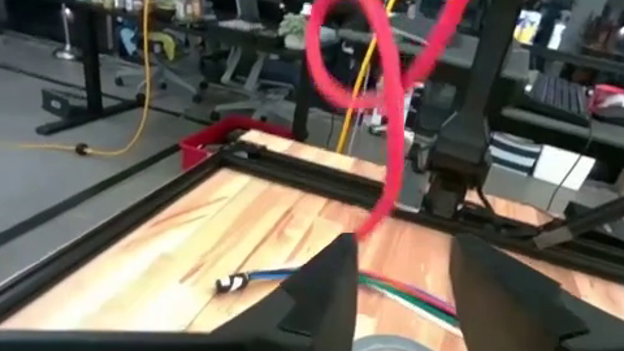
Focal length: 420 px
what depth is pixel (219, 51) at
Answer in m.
~3.645 meters
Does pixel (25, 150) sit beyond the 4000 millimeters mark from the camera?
no
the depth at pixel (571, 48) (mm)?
~3113 millimeters
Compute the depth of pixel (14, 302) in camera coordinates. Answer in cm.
~40.7 centimeters
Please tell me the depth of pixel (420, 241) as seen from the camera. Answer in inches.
~23.8 inches
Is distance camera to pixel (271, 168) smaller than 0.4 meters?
no
